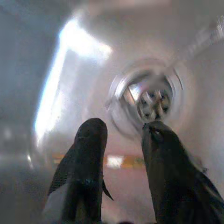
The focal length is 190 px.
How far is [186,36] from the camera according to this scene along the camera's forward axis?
0.739ft

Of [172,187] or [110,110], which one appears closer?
[172,187]

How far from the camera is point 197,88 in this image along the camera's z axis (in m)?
0.22

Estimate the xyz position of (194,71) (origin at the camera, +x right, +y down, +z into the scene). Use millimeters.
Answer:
(98, -48, 224)

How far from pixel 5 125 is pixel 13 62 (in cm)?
9.7

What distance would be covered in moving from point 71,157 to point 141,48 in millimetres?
227

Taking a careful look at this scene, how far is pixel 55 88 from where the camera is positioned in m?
0.32

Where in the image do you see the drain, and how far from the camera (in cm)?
(151, 100), 24.9 cm

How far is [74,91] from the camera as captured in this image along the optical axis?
309 mm

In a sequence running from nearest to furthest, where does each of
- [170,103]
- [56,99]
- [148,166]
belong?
[148,166], [170,103], [56,99]

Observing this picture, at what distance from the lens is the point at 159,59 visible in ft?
0.81

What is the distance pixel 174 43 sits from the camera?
9.22 inches

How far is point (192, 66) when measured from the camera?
0.23m

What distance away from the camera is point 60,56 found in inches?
12.64

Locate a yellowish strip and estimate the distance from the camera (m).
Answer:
(118, 161), 0.241 m

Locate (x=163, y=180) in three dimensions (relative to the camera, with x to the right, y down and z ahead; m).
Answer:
(0.019, 0.025, 0.068)

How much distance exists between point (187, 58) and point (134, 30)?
8.8cm

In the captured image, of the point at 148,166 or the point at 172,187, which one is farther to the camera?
the point at 148,166

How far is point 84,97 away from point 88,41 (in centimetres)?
9.3
